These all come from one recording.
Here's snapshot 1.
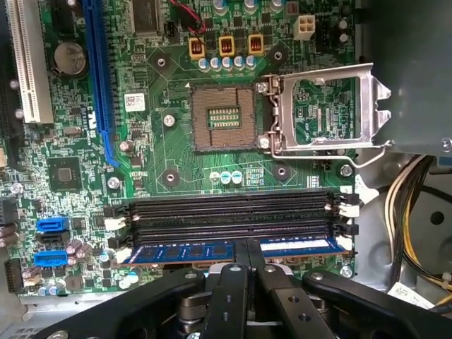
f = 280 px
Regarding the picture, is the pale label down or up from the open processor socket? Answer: Down.
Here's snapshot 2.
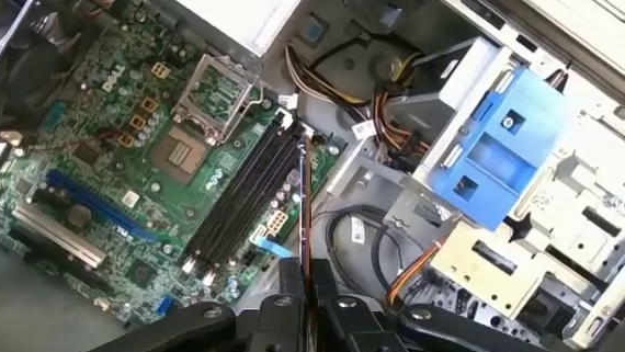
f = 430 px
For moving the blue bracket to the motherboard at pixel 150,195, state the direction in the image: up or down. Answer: Down.
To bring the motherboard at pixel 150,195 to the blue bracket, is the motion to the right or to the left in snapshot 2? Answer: Right.
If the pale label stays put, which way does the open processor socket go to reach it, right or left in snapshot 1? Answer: Right.
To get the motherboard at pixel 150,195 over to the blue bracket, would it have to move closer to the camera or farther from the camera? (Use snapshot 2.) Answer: Closer.
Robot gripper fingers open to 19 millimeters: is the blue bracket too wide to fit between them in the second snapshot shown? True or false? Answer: True.
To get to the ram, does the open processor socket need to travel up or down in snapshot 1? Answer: Down.
